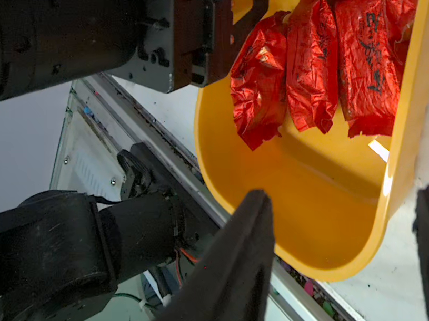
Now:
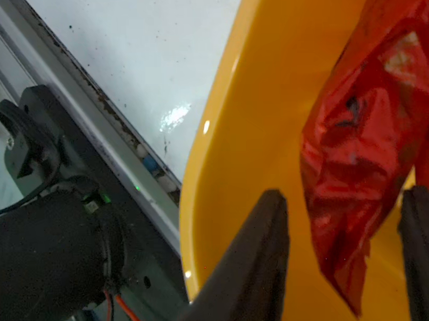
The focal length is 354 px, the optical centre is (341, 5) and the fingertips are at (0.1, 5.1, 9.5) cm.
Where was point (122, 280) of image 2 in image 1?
[184, 240]
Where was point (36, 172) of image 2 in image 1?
[138, 191]
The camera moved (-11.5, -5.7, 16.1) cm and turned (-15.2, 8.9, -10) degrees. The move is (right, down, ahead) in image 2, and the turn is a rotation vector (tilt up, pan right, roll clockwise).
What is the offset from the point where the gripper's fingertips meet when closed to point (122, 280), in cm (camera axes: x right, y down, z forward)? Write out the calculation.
Same point in image 1: (184, 240)
Lens distortion: small
Without the rotation = (184, 240) rotated by (15.2, -8.9, 10) degrees = (107, 104)
Shift in y = 104 - 280 = -176 px
Pixels from centre = 104 - 5 = 99 px
Depth = (focal length * move down - pixels from centre * move ahead) / shift = (354 * (-5.7) - 99 * 16.1) / (-176) = (-2017.8 - 1593.9) / (-176) = -3611.7 / (-176) = 20.5 cm
Right of the camera ~ -12.7 cm
Down from the camera ~ 14.9 cm
From the fingertips = (right, down, depth) - fingertips = (-12.7, 14.9, 20.5) - (0.1, 5.1, 9.5) = (-12.8, 9.8, 11.0) cm
Between the fingers? no
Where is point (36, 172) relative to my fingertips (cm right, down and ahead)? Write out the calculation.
Same point in image 1: (138, 191)
Lens distortion: small
Without the rotation = (138, 191) rotated by (15.2, -8.9, 10) degrees = (57, 55)
Shift in y = 55 - 172 = -117 px
Pixels from centre = 55 - 5 = 50 px
Depth = (focal length * move down - pixels from centre * move ahead) / shift = (354 * (-5.7) - 50 * 16.1) / (-117) = (-2017.8 - 805) / (-117) = -2822.8 / (-117) = 24.1 cm
Right of the camera ~ -20.8 cm
Down from the camera ~ 10.7 cm
From the fingertips = (right, down, depth) - fingertips = (-20.8, 10.7, 24.1) - (0.1, 5.1, 9.5) = (-20.9, 5.6, 14.6) cm
Between the fingers? no
